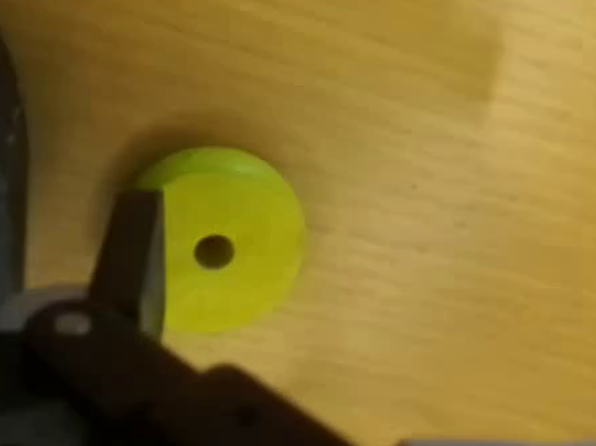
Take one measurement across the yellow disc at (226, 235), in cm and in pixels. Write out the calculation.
True size ≈ 3.5 cm
Edge pixels: (209, 148), (245, 323)
Size in pixels = √((245 - 209)² + (323 - 148)²) = 179 px
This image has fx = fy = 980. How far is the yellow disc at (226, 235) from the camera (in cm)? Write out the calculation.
Distance from the camera = focal length · true size / size in pixels = 980 · 3.5 / 179 = 19.2 cm
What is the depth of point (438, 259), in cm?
20.6
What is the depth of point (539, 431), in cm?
22.9
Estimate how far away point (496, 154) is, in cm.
19.8
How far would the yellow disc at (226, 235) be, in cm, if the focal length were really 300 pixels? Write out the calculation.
Distance from the camera = focal length · true size / size in pixels = 300 · 3.5 / 179 = 5.9 cm
